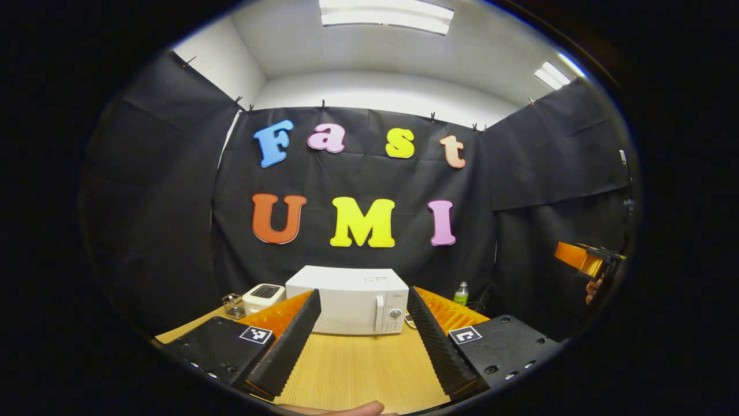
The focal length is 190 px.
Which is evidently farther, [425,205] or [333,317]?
[425,205]

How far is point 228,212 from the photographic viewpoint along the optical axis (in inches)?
33.38

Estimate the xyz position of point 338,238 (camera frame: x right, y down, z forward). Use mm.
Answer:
(-152, 159, 950)

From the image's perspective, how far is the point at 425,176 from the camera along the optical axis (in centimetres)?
106.7

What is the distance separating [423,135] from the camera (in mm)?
1133

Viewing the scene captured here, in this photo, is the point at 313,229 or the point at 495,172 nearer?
the point at 313,229

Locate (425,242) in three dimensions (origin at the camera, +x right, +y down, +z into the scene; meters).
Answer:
(0.320, 0.198, 0.977)

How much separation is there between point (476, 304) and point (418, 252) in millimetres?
664

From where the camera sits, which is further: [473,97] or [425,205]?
[473,97]

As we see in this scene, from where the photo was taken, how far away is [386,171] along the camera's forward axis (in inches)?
41.47

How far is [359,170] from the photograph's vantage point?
1039 mm

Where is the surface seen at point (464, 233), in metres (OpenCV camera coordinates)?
(0.606, 0.157, 1.033)

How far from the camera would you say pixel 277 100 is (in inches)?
54.35

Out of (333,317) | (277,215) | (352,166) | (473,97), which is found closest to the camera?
(333,317)

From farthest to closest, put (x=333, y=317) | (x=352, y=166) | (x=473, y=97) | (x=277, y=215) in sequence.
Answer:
(x=473, y=97) → (x=352, y=166) → (x=277, y=215) → (x=333, y=317)

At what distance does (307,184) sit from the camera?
38.49 inches

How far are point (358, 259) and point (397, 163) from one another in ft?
2.20

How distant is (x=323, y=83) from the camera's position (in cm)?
147.7

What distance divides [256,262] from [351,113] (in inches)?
47.56

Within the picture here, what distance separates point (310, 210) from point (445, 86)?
2.19 meters

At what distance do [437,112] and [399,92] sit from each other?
0.58m

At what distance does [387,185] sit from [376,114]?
584 mm

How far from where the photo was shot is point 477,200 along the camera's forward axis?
3.527ft
